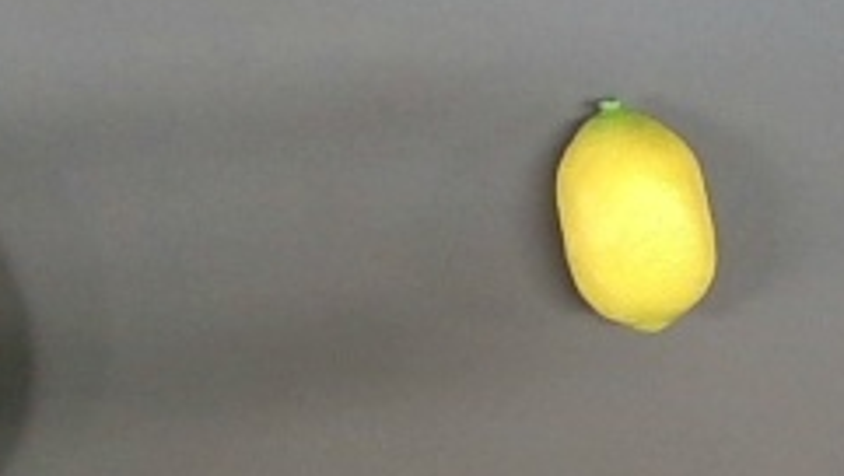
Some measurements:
The width across the lemon at (632, 183) works out to 5.8 cm.
Taking its longest dimension, the lemon at (632, 183) measures about 9.3 cm.
